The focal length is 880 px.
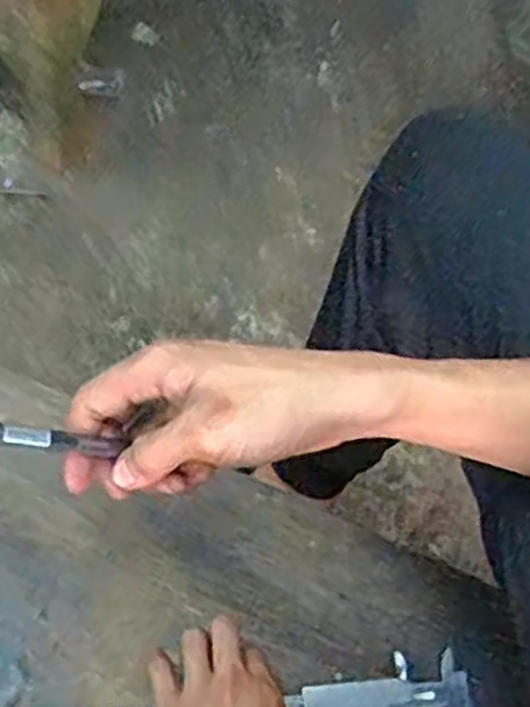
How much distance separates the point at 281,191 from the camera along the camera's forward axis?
1077 millimetres

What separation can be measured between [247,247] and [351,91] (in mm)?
335

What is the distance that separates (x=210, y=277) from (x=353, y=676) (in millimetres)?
549

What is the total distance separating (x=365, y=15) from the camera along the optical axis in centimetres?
111.6

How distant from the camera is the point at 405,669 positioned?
1.810 ft

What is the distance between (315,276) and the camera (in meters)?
1.039

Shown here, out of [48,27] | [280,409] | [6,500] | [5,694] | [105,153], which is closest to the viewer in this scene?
[280,409]

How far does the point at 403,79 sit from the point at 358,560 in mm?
771

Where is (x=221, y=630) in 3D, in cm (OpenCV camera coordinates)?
(-2.6, 16.6, 51.6)

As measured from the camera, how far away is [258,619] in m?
0.572

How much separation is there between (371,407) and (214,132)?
0.810m

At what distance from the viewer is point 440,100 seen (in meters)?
1.165

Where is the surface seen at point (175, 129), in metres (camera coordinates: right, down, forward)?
(-0.113, -0.279, 1.105)

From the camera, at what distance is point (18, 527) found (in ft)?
1.894

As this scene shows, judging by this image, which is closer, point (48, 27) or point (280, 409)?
point (280, 409)

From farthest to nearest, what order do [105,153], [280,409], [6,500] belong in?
[105,153]
[6,500]
[280,409]

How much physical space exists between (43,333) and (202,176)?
0.280m

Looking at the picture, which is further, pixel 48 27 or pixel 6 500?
pixel 48 27

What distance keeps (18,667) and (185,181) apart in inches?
26.68

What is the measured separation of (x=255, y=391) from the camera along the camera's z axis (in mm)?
371

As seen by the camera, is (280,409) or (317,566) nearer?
(280,409)

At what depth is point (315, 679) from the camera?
55.2 centimetres

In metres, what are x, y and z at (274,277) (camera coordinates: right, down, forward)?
(0.010, -0.086, 1.010)
